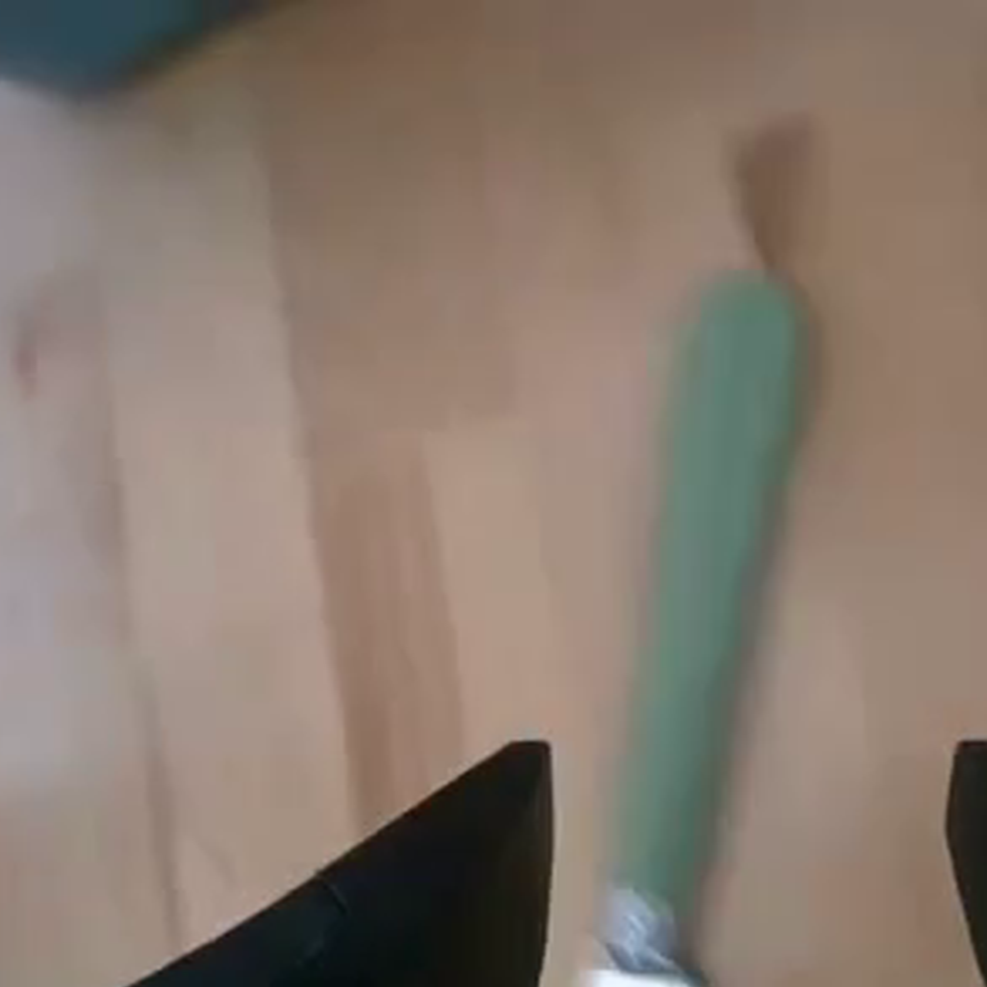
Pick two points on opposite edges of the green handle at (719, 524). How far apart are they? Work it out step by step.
Real size ≈ 10.1 cm
Edge pixels: (667, 912), (753, 275)
Size in the image = √((753 - 667)² + (912 - 275)²) = 643 px
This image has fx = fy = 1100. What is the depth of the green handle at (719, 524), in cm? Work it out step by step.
Distance from the camera = focal length × real size / size in the image = 1100 × 10.1 / 643 = 17.3 cm
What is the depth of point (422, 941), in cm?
6.7
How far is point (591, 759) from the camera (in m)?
0.177
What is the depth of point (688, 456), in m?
0.176
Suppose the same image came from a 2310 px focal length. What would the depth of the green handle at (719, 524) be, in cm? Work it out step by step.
Distance from the camera = focal length × real size / size in the image = 2310 × 10.1 / 643 = 36.3 cm
